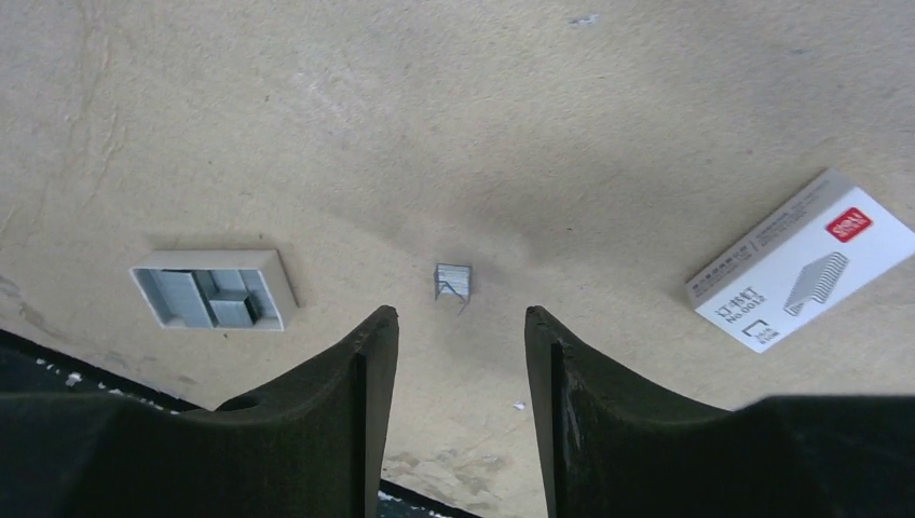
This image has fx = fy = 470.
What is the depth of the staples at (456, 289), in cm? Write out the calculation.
Actual size: about 1.3 cm
Opposite edges: (435, 288), (471, 290)
Size in the image = sqrt((471 - 435)^2 + (290 - 288)^2) = 36 px
Depth = focal length * actual size / size in the image = 470 * 1.3 / 36 = 17.0 cm
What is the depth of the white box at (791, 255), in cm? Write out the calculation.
Actual size: about 3.3 cm
Opposite edges: (763, 220), (832, 306)
Size in the image = sqrt((832 - 763)^2 + (306 - 220)^2) = 110 px
Depth = focal length * actual size / size in the image = 470 * 3.3 / 110 = 14.1 cm
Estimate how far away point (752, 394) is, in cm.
18.7
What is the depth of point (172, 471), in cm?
4.1
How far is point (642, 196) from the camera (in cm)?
14.6
